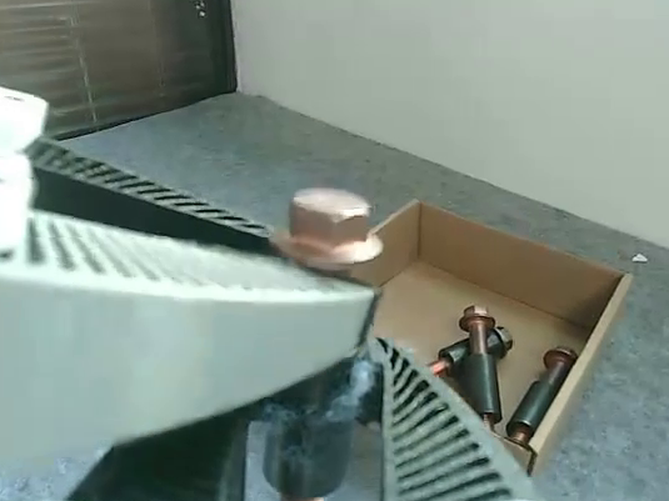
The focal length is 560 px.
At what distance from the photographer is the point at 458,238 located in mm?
387

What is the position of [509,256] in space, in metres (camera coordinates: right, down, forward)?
(0.115, 0.004, 0.368)

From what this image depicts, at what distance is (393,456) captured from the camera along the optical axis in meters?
0.089

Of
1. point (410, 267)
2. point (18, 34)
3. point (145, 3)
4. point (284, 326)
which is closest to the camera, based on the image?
point (284, 326)

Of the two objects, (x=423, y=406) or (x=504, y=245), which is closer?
(x=423, y=406)

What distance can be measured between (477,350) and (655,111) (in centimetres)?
24.0

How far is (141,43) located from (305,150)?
24.0cm

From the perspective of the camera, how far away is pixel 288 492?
12.0 cm

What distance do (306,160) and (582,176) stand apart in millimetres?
263

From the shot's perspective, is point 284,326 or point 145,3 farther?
point 145,3

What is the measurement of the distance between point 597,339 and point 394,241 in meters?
0.148

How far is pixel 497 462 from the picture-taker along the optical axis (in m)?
0.086

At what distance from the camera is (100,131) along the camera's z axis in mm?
653

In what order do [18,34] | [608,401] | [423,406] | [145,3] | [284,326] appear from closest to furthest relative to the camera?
1. [284,326]
2. [423,406]
3. [608,401]
4. [18,34]
5. [145,3]

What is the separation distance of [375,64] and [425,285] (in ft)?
0.928

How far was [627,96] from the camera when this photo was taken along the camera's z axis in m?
0.414

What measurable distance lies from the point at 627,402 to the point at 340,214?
28.1 centimetres

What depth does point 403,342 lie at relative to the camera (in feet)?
1.144

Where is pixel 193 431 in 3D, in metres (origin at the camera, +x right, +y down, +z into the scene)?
(-0.023, 0.030, 0.094)

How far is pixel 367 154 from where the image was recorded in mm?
589

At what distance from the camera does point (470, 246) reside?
38.3 cm

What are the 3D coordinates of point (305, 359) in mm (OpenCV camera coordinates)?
(-4, 16, 83)

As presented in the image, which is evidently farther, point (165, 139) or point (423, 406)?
point (165, 139)
